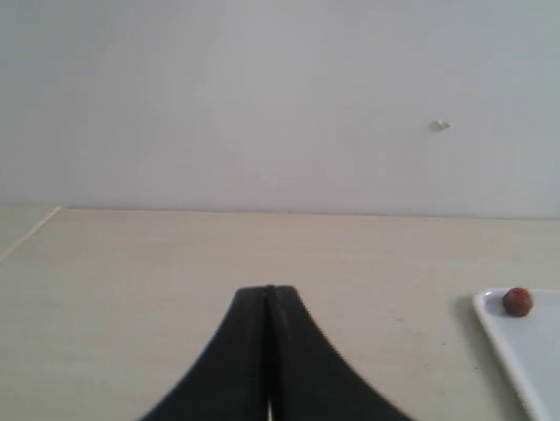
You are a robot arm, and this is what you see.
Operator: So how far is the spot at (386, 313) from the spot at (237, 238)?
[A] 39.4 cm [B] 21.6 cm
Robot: [B] 21.6 cm
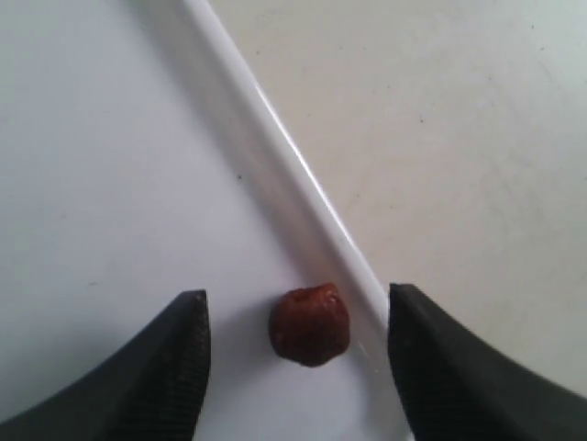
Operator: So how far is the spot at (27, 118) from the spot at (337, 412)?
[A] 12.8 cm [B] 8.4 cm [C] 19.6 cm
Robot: [A] 12.8 cm
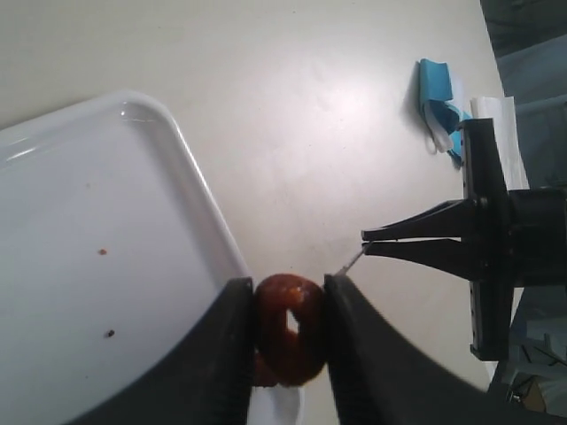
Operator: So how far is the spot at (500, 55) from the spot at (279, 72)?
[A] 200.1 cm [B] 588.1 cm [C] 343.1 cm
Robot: [A] 200.1 cm
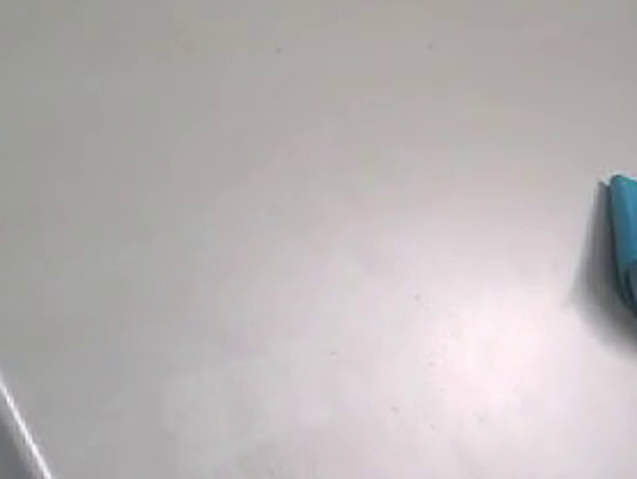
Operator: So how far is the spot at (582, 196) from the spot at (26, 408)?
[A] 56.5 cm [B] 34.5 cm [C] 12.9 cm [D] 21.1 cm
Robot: [B] 34.5 cm
